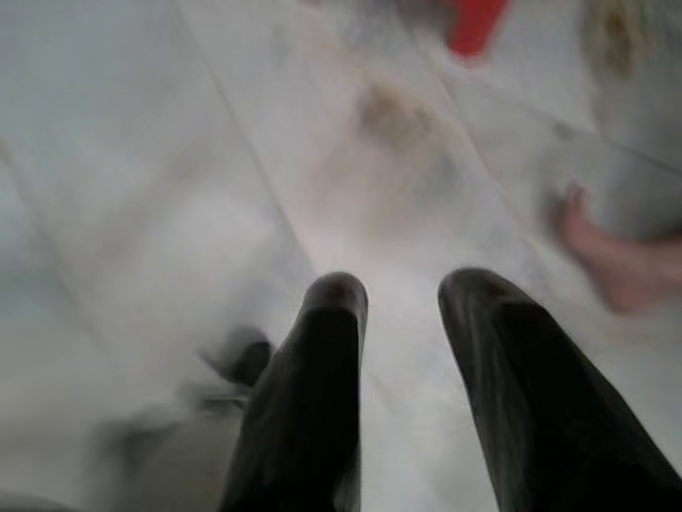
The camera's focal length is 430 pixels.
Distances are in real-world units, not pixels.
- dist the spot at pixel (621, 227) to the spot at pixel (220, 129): 731 millimeters
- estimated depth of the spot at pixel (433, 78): 691 millimeters
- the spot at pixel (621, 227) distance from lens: 795 millimeters
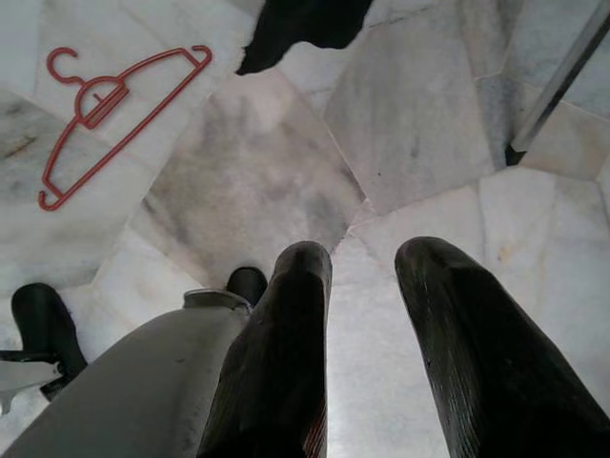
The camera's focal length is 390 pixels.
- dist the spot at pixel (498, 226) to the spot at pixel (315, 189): 333 millimeters
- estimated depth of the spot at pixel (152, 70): 634 millimeters
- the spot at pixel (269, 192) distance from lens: 648 millimeters
